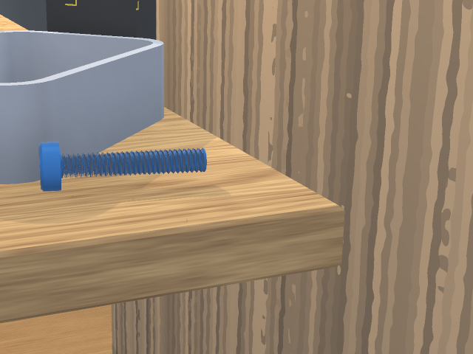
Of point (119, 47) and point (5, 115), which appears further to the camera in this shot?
point (119, 47)

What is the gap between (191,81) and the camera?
1016mm

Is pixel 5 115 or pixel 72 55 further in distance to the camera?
pixel 72 55

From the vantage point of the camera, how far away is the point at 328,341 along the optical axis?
2.555 ft

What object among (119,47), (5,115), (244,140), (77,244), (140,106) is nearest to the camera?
(77,244)

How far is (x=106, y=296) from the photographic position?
0.348 meters

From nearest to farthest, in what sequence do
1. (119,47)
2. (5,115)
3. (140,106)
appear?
(5,115) → (140,106) → (119,47)

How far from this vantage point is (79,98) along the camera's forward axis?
0.437 m

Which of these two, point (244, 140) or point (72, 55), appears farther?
point (244, 140)

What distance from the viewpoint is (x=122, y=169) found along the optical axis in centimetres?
40.1

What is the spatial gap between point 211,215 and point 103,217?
46 mm

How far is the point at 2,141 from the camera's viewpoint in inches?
15.75

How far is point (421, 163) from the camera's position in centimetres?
62.6

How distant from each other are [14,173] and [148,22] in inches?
8.00

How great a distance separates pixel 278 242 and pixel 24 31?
0.945ft

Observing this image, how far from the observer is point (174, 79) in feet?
3.489

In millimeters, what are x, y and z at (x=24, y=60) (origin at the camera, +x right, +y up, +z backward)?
(-144, 79, -582)

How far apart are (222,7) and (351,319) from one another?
36.9cm

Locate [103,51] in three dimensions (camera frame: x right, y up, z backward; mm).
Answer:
(-87, 83, -564)

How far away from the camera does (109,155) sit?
1.314ft

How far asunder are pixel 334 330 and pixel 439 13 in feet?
1.018

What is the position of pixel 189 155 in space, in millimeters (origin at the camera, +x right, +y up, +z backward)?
(-22, 10, -408)

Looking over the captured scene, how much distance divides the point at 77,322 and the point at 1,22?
733 millimetres
